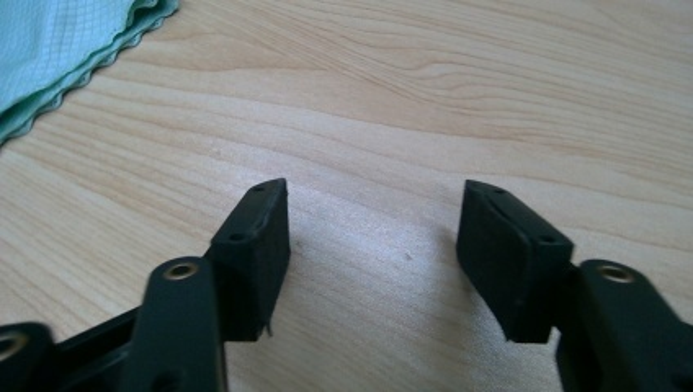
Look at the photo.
Question: From where the camera sits, does the spot at pixel 360,38 lie nearer than the spot at pixel 507,213?
Answer: nope

Question: Judging by depth only, is the spot at pixel 478,121 nearer to the viewer than the spot at pixel 463,232?
Answer: nope

Question: What's the depth of the spot at pixel 237,139 in this frame?
Answer: about 128 millimeters

Question: How much distance separates the camera from the spot at pixel 252,141?
Answer: about 127 millimeters

Question: Depth of the spot at pixel 592,216 from the viewer?
Answer: about 113 millimeters

Question: how far is the spot at pixel 252,141 from the spot at pixel 592,216 in real life
Answer: about 116 millimeters

